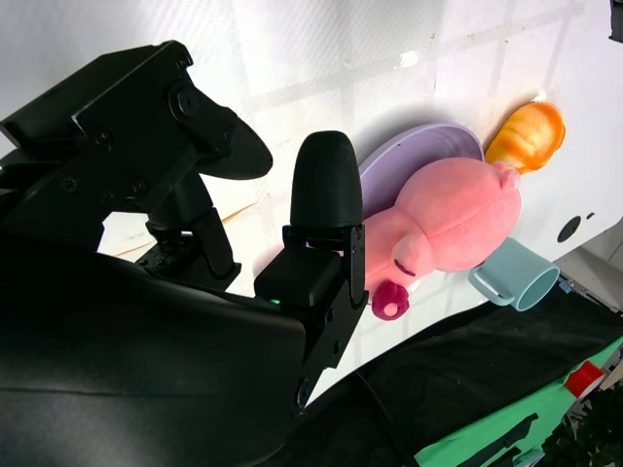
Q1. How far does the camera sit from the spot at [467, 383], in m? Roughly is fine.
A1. I'd say 0.83 meters.

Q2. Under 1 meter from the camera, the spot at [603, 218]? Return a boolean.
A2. True

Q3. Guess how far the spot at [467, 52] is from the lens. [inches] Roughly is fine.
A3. About 14 inches.

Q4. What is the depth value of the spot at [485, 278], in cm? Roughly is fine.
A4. Looks like 53 centimeters.

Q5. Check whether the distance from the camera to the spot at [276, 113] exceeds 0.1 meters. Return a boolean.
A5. True

